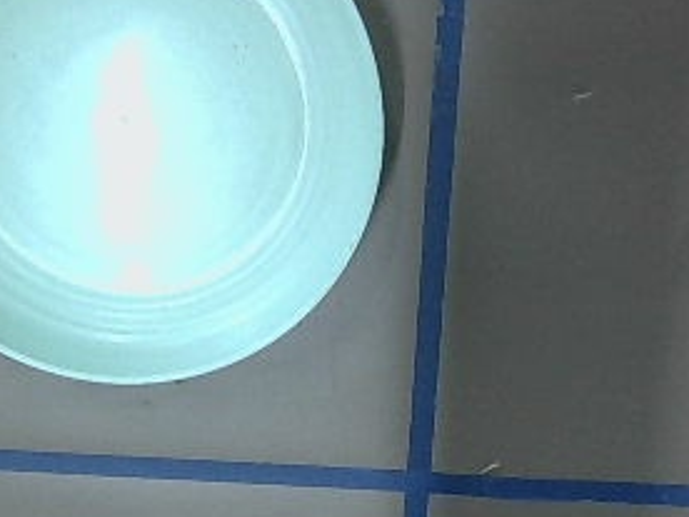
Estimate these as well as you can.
measured depth of the surface at (527, 198): 44.9 cm
depth at the surface at (560, 475): 48.1 cm
lens-to-surface at (510, 458) distance: 47.9 cm
the surface at (223, 31) range from camera: 42.9 cm
depth at the surface at (118, 151): 44.3 cm
the surface at (223, 31) ↔ the surface at (527, 198) distance: 13.1 cm
d(the surface at (560, 475), the surface at (118, 151)): 22.1 cm
depth of the surface at (41, 133): 44.2 cm
